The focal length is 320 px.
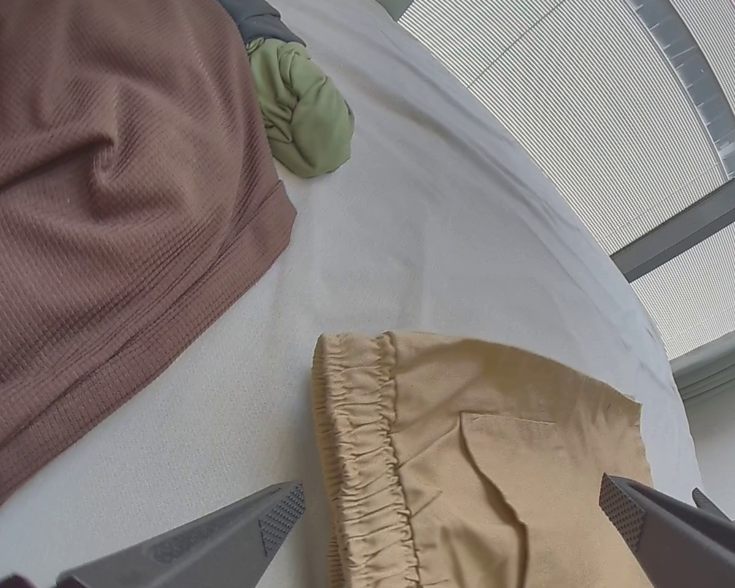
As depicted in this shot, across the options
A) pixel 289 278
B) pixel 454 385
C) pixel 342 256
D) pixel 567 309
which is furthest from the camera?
pixel 567 309

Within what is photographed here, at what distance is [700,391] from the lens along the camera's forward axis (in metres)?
1.084

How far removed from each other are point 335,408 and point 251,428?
0.048 m

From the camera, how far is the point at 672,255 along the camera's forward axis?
3.102 ft

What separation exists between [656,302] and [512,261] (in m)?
1.393

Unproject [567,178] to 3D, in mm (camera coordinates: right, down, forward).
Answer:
(775, -490, 1075)

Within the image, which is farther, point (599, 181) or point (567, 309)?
point (599, 181)

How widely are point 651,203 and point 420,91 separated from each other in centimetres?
119.0

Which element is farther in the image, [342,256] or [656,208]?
[656,208]

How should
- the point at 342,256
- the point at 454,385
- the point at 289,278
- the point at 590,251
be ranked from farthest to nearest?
the point at 590,251
the point at 342,256
the point at 289,278
the point at 454,385

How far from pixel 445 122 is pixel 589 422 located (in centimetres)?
48.6

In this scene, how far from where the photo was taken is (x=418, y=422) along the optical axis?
134mm

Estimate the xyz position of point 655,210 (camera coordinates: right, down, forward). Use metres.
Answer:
(1.191, -0.402, 0.985)

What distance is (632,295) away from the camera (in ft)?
3.153

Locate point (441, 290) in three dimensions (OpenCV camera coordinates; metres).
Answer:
(0.059, -0.003, 0.254)

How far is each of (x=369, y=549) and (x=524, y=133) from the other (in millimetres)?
1309

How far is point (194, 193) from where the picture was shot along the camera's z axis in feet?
0.485

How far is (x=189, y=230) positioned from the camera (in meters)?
0.143

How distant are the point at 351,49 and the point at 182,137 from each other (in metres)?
0.408

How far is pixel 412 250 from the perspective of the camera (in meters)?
0.260

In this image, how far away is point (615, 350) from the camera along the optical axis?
45.8cm

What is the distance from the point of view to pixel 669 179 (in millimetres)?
886
